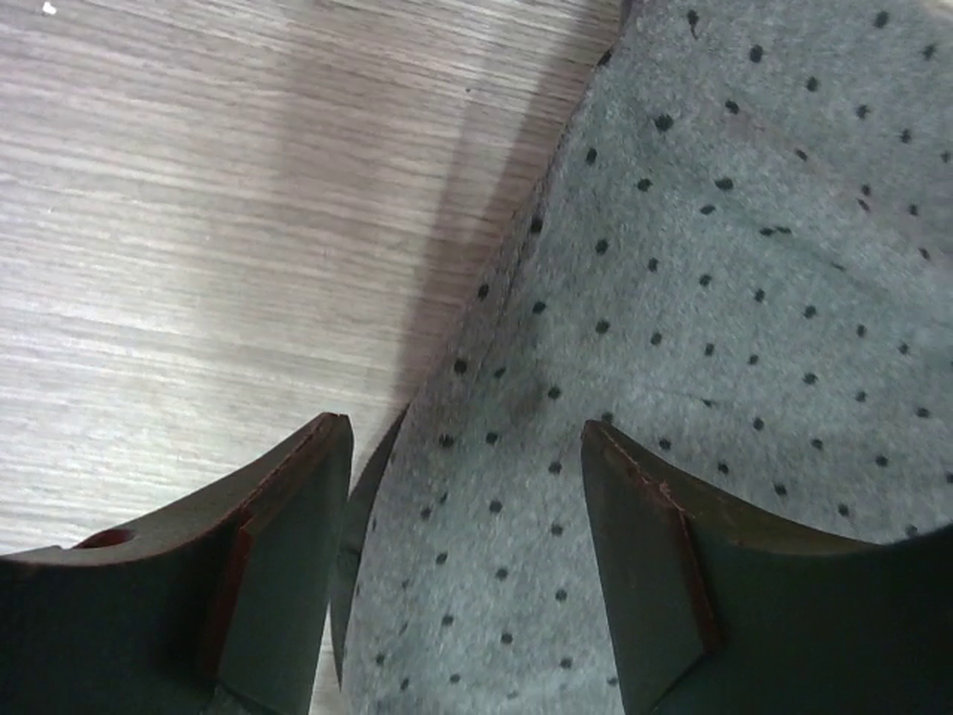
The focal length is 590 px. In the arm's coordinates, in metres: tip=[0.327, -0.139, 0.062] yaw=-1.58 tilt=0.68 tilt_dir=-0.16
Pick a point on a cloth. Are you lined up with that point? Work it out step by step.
Cloth: pixel (716, 282)
Going straight down, the gripper lands at: (455, 405)
Gap right in the picture ~ 0.084 m
Gap up in the picture ~ 0.036 m
Picture right, in the arm's axes = (cos(yaw), sin(yaw)) = (cos(-1.58), sin(-1.58)) = (-0.009, -1.000)
Picture up, in the arm's axes = (-sin(yaw), cos(yaw)) = (1.000, -0.009)
Move = gap right * picture right + gap up * picture up = 0.084 * (-0.009, -1.000) + 0.036 * (1.000, -0.009) = (0.035, -0.084) m
Goal = tip + move = (0.327, -0.139) + (0.035, -0.084) = (0.362, -0.223) m
Length of the move = sqrt(0.035**2 + (-0.084)**2) = 0.091 m
Lined up (within 0.02 m)? 0.091 >= 0.02, so no
